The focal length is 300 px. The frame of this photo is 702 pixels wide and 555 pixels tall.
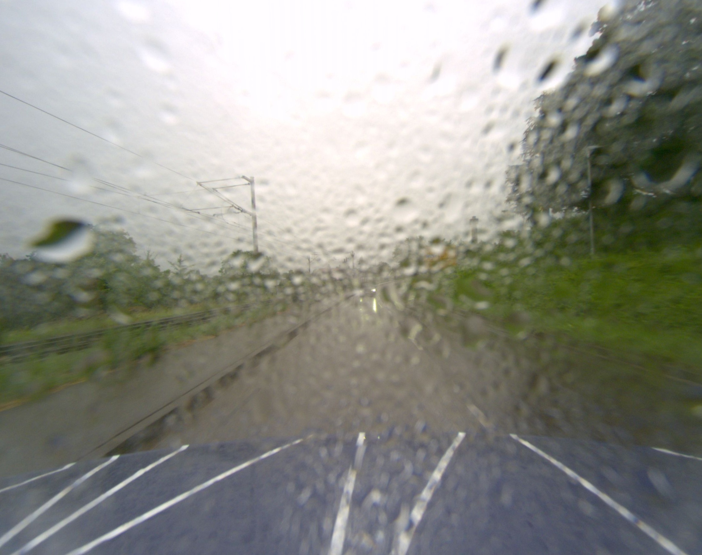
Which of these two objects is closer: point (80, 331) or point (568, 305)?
point (568, 305)

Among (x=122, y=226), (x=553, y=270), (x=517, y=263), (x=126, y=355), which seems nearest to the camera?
(x=126, y=355)

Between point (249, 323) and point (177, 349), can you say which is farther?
point (249, 323)

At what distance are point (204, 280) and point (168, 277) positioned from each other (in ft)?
14.2

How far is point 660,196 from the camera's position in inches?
525

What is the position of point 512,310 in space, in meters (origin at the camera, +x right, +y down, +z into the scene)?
(5.84, 1.20, 10.32)

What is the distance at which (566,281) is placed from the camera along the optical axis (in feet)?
31.1

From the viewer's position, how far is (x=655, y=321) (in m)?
5.87

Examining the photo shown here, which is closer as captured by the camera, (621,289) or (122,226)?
(621,289)

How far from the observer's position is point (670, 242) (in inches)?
452

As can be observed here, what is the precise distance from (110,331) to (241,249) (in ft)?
183

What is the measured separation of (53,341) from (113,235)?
53219 mm

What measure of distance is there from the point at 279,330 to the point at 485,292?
10858 mm

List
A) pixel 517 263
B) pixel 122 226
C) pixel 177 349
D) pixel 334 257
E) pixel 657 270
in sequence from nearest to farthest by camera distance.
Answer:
pixel 177 349, pixel 657 270, pixel 517 263, pixel 334 257, pixel 122 226

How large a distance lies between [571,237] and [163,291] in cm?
4364

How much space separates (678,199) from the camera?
41.3 feet

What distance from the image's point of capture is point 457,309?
14612mm

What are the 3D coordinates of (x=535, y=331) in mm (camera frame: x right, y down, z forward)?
(5098, 1493, 7860)

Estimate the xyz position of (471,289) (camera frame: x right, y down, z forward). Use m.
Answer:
(6.77, 0.69, 16.07)

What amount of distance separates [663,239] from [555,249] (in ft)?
25.3

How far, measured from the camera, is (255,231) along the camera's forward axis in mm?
15116

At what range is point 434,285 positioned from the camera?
25.5 m

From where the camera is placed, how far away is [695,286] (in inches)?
219
